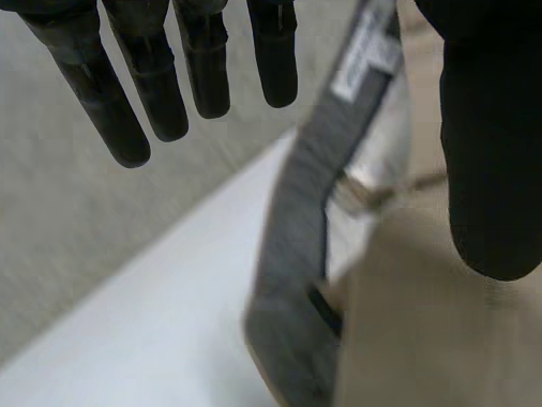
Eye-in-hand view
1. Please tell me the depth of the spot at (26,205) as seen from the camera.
Depth: 562 mm.
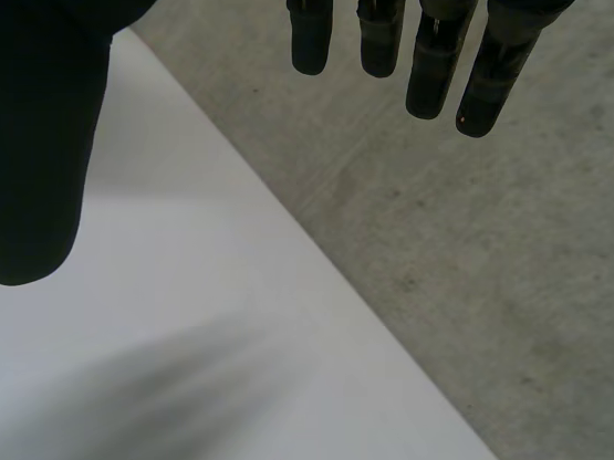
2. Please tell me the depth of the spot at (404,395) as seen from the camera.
Depth: 588 mm.
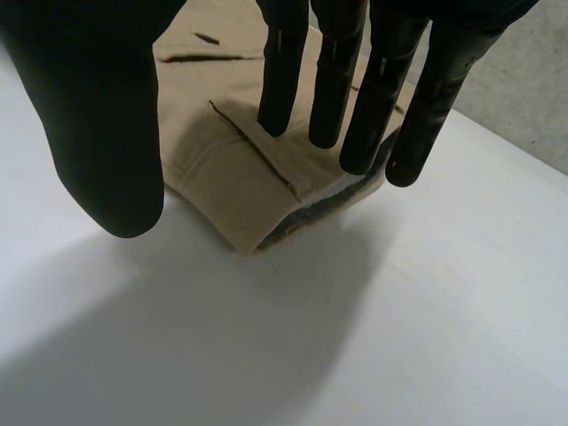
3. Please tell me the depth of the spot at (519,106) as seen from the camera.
Depth: 561 mm.
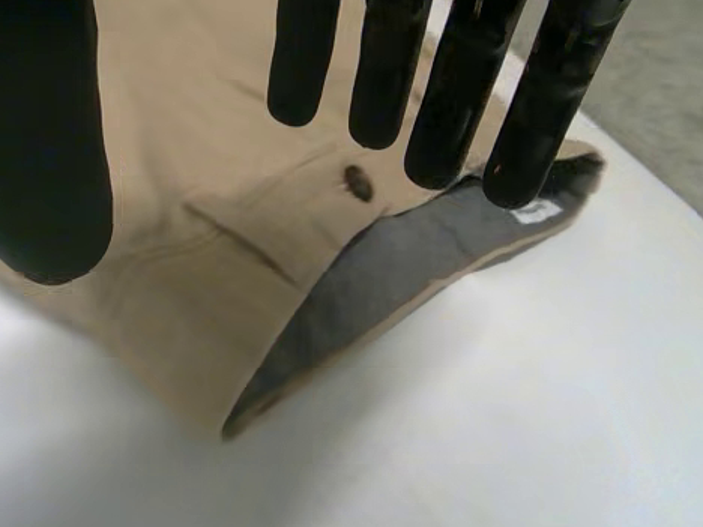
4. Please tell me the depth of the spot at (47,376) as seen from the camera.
Depth: 260 mm.
